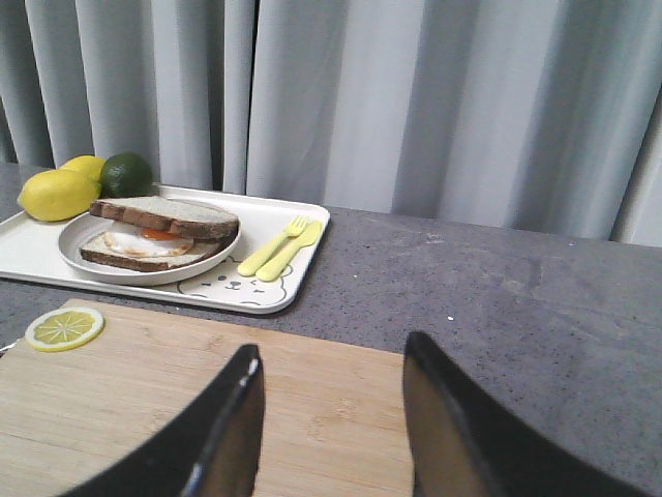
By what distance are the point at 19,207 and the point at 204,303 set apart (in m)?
0.359

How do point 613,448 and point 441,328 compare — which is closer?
point 613,448

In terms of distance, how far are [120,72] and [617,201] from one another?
29.14 inches

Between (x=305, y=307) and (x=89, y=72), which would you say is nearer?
(x=305, y=307)

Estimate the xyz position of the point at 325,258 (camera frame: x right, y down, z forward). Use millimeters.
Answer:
(-3, 26, 616)

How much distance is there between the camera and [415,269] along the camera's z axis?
0.603m

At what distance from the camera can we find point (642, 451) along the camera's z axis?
14.79 inches

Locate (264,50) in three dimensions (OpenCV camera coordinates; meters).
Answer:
(-0.085, -0.250, 0.686)

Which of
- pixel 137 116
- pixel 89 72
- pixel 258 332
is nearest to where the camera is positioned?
pixel 258 332

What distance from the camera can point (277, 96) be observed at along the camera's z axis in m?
0.714

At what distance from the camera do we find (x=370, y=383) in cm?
40.0

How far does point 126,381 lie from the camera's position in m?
0.390

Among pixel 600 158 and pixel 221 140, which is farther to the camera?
pixel 221 140

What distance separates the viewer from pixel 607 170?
0.690m

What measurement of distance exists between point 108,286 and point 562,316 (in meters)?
0.465

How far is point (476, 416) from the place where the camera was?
0.078 metres

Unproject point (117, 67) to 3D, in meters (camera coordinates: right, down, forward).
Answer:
(-0.314, -0.252, 0.766)

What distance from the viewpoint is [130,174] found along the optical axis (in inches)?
26.95

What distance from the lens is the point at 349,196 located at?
788mm

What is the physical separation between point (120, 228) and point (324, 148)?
13.02 inches

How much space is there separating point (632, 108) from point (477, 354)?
1.337 ft

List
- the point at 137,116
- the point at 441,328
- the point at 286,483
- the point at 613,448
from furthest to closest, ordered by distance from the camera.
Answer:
the point at 137,116 > the point at 441,328 > the point at 613,448 > the point at 286,483

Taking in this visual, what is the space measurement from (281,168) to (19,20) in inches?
17.87
